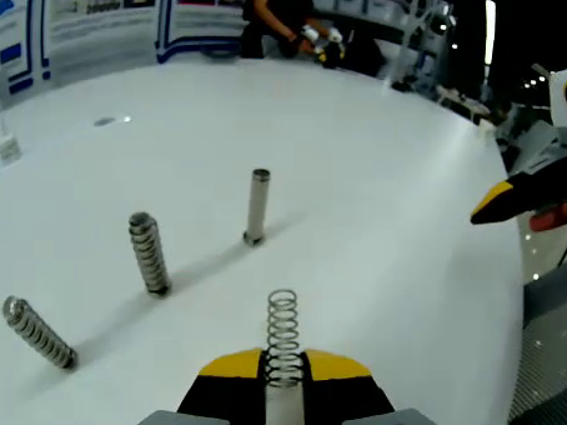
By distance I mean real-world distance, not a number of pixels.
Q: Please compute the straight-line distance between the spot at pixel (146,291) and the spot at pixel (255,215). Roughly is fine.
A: 9 centimetres.
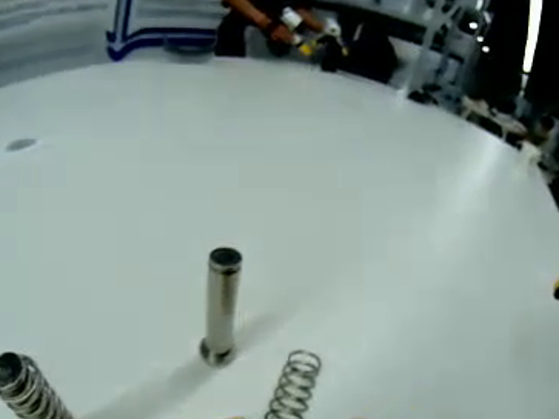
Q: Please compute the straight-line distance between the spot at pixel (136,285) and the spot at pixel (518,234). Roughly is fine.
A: 43 centimetres.
